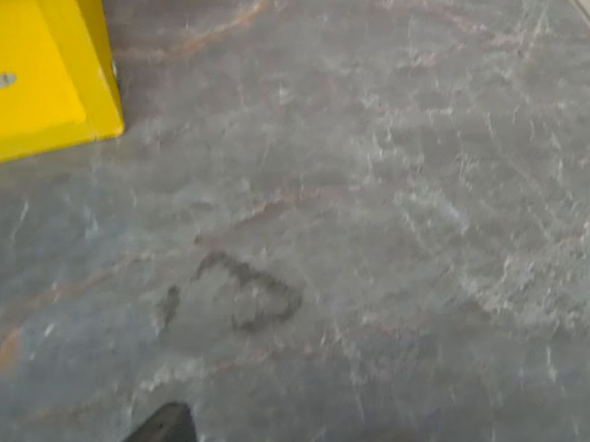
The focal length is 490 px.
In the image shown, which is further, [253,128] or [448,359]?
[253,128]

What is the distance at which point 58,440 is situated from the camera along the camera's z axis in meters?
0.18

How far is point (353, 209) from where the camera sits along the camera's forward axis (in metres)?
0.22

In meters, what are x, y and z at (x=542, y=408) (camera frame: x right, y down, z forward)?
(0.087, 0.061, 0.166)

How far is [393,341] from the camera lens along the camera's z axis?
0.18 m

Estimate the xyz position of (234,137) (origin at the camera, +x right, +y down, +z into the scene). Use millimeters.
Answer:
(-26, -38, 242)

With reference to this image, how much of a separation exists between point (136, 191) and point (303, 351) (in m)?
0.10

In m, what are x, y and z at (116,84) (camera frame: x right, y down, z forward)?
(-0.083, -0.064, 0.257)

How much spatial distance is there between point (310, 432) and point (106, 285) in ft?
0.30

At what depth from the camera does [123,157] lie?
237 mm

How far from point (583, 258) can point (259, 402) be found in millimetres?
141

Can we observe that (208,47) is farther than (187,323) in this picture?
Yes

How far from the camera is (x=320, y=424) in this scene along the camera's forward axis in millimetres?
171

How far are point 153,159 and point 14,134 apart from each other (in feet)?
0.18

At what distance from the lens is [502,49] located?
27.6cm

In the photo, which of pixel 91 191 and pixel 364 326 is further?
pixel 91 191

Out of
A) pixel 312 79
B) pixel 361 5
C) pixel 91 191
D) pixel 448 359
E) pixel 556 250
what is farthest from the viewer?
pixel 361 5

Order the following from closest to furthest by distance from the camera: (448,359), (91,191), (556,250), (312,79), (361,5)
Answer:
(448,359), (556,250), (91,191), (312,79), (361,5)

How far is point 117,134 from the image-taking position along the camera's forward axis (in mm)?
243

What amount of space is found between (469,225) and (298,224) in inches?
2.92

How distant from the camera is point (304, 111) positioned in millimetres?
250

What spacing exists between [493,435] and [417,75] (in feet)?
0.57

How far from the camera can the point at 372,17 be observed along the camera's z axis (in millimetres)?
296
